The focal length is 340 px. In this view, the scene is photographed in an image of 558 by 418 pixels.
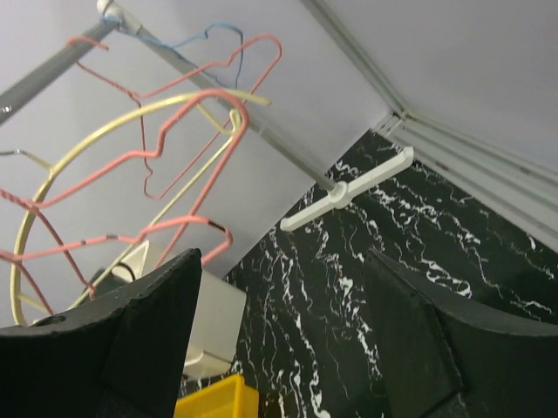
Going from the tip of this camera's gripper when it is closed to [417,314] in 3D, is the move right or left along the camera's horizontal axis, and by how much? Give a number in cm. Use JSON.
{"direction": "right", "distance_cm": 3.7}

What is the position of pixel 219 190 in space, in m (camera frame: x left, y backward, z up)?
(0.163, -0.884, 0.058)

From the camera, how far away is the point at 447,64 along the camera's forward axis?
51.2cm

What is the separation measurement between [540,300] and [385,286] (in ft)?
1.289

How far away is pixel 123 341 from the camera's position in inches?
3.12

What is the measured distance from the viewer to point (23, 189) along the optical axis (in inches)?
30.56

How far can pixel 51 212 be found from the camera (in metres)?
0.818

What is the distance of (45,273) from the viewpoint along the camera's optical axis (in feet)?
2.924

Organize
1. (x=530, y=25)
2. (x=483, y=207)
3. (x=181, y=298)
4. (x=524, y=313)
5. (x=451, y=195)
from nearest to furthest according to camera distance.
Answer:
(x=181, y=298), (x=530, y=25), (x=524, y=313), (x=483, y=207), (x=451, y=195)

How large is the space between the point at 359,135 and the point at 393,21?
0.371m

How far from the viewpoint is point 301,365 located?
0.606m

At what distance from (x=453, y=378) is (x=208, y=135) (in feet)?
2.622

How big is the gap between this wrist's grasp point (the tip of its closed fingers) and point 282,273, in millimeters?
669

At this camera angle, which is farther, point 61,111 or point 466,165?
point 61,111

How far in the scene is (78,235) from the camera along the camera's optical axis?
2.820 feet

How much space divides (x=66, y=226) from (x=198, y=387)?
20.08 inches

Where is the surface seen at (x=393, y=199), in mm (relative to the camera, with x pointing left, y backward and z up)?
(-217, -665, 25)

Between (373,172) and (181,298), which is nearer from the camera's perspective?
(181,298)

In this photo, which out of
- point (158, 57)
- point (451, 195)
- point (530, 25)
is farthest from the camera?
point (158, 57)

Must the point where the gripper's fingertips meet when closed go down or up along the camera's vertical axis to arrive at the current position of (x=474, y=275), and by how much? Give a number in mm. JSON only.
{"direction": "down", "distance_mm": 67}

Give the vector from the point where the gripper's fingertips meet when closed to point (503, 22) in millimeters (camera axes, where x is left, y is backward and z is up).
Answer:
(-229, -198, 216)

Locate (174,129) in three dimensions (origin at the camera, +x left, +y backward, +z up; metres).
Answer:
(0.248, -0.785, 0.192)

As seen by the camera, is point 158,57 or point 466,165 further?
point 158,57

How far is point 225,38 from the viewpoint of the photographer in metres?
0.719

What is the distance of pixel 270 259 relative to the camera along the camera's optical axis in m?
0.875

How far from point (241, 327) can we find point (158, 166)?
0.432 metres

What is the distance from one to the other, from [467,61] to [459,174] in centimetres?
19.6
